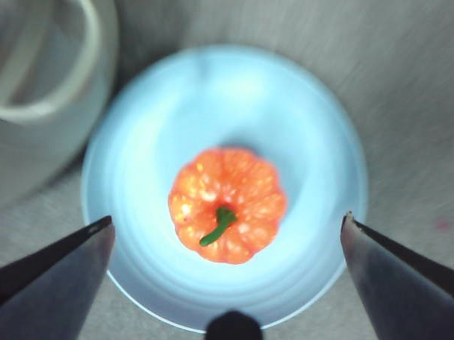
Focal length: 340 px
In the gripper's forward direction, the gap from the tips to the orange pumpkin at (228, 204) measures 68mm.
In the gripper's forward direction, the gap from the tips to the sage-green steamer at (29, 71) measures 47mm.
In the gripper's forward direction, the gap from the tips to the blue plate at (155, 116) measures 144mm.
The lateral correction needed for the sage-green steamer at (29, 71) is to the left.
